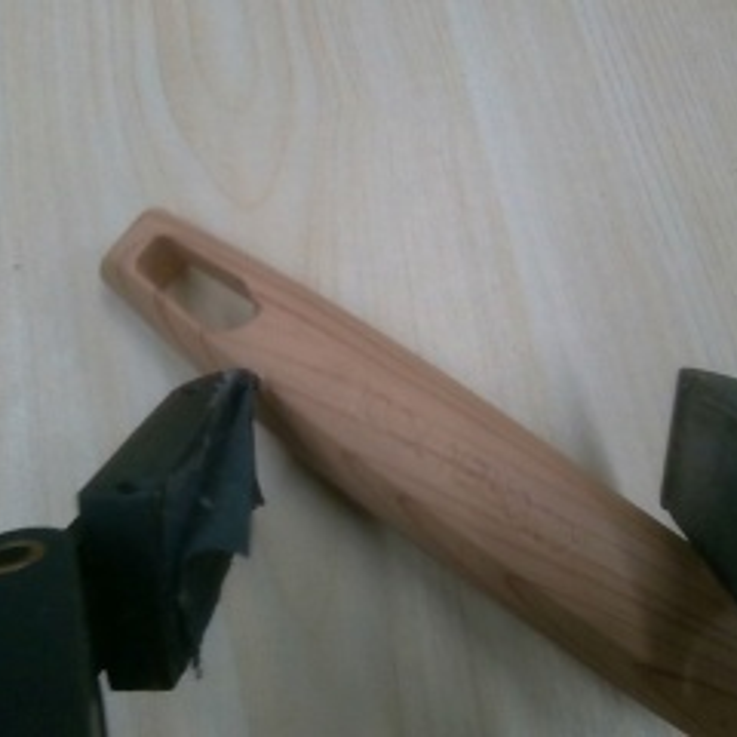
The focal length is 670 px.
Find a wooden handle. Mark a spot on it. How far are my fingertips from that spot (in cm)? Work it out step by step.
Where the fingertips would meet: at (450, 407), depth: about 11.2 cm
Wooden handle: at (397, 434), depth: about 9.6 cm
Forward = object depth - fingertip depth = 9.6 - 11.2 = -1.6 cm
Right of the fingertips: about -0.9 cm
Down from the fingertips: about 0.3 cm
Total distance = sqrt(forward^2 + right^2 + down^2) = sqrt((-1.6)^2 + (-0.9)^2 + 0.3^2) = 1.9 cm
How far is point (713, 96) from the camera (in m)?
0.142
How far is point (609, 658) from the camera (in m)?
0.088
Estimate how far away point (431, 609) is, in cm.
10.9
